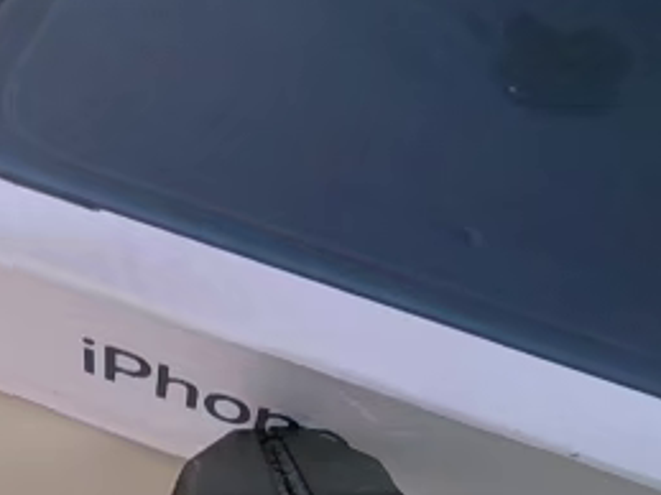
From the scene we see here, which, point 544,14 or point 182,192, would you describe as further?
point 544,14

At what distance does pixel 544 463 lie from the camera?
0.088m

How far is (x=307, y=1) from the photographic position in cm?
11.0

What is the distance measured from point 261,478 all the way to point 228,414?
0.82 inches

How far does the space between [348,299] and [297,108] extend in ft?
0.071

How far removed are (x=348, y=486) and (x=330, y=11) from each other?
0.177 ft

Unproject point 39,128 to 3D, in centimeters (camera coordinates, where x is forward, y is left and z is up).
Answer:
(9.4, 2.7, 1.1)

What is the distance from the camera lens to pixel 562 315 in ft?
0.306

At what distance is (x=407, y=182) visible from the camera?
9.8 cm

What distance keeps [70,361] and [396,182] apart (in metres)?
0.036

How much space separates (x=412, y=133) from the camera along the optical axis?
0.334 ft

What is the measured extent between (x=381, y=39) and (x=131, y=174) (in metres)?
0.032

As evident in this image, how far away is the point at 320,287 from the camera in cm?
9.0

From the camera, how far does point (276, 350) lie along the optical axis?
87 millimetres

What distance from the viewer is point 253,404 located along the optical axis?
95 millimetres

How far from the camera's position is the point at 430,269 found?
3.68 inches

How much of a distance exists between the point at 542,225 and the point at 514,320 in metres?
0.011

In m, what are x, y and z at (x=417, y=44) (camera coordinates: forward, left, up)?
(0.109, -0.009, 0.021)

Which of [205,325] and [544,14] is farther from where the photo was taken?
[544,14]

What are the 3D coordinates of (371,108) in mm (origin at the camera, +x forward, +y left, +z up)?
(103, -4, 13)
